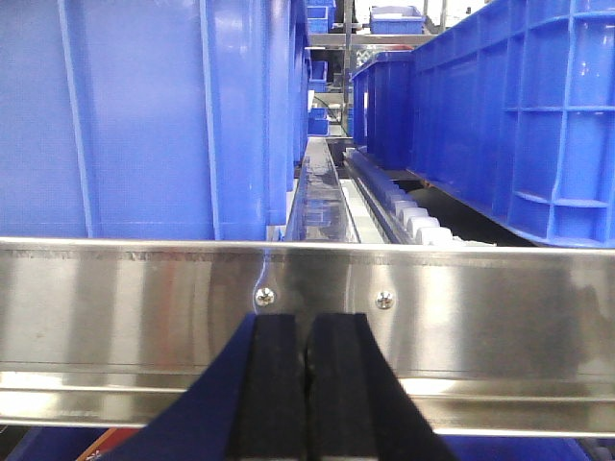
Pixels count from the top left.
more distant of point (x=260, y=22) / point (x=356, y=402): point (x=260, y=22)
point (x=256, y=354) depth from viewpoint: 9.3 centimetres
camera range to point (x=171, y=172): 25.7 centimetres
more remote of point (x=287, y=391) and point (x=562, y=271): point (x=562, y=271)
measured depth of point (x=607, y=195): 26.4 centimetres
